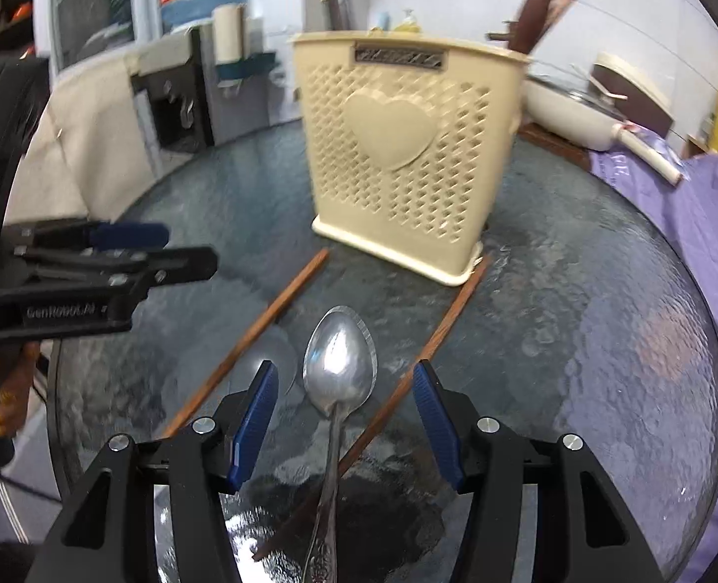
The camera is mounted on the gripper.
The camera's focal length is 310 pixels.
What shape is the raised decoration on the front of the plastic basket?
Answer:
Heart
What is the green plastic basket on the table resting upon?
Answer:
The basket is cream, not green.
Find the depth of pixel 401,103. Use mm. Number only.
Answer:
140
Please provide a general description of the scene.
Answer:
A round, dark table holds several household items, including a plastic container, a spoon, a pair of thin sticks and a pan. Black gripper parts extend into view from the lower edge and the left side. A purple cloth and pale tiles are visible in the background.
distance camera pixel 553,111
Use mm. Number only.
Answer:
488
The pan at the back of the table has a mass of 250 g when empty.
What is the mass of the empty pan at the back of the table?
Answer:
The empty pan has a mass of 250 g.
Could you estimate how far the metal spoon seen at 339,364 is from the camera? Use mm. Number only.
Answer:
146
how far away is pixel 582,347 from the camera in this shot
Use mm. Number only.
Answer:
175
